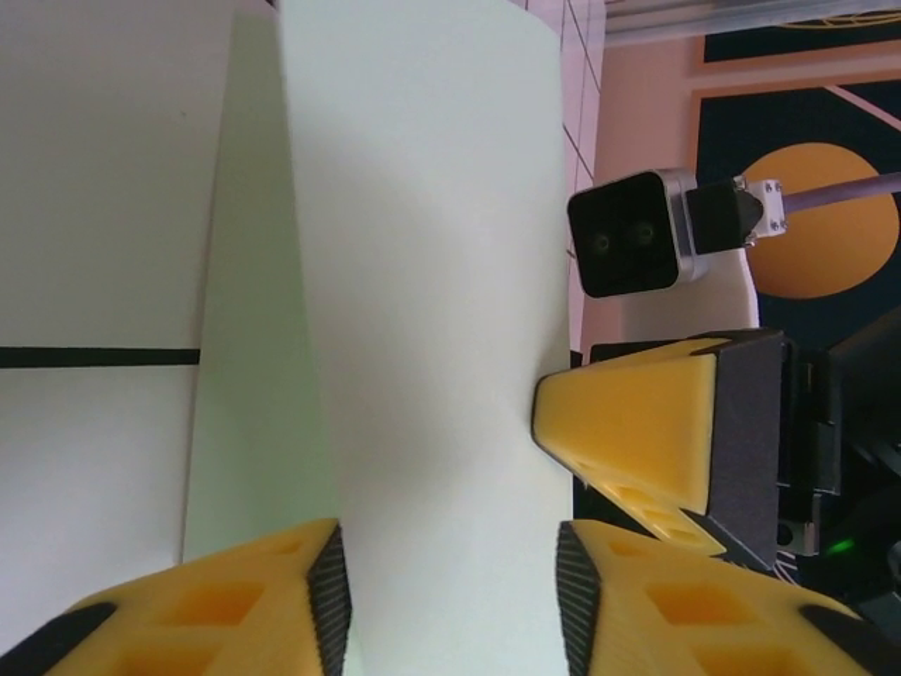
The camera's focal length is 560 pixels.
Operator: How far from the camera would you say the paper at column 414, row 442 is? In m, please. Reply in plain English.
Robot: 0.111 metres, roughly.
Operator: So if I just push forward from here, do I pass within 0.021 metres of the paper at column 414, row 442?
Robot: yes
